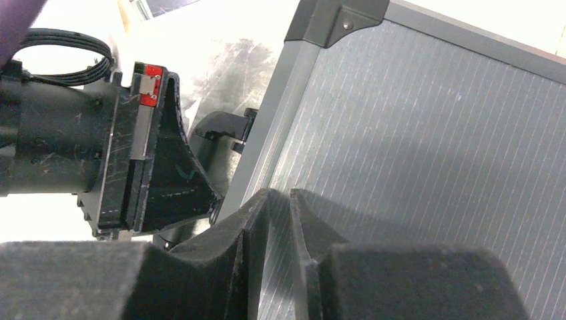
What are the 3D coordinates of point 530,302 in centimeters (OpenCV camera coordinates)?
(12.7, 7.6, 15.1)

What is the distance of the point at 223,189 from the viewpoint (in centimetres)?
25.1

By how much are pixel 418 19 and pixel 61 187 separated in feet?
0.66

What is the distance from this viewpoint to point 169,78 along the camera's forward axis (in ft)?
0.52

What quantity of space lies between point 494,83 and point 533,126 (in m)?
0.03

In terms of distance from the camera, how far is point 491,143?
0.15 m

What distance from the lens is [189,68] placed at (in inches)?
10.06

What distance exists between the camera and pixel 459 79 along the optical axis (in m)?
0.15

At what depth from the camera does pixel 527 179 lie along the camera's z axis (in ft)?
0.50

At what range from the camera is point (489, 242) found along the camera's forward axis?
15.2cm

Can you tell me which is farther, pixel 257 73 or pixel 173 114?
pixel 257 73

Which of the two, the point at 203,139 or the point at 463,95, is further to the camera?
the point at 203,139

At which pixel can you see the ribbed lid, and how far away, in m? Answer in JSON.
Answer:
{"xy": [427, 133], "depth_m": 0.152}

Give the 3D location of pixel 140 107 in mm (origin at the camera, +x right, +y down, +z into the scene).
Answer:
(-74, -26, 145)

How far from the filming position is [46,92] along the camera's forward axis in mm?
133

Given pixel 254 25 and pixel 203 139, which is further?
pixel 254 25

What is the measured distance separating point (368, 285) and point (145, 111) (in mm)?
147

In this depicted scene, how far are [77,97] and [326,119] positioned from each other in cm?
12.6
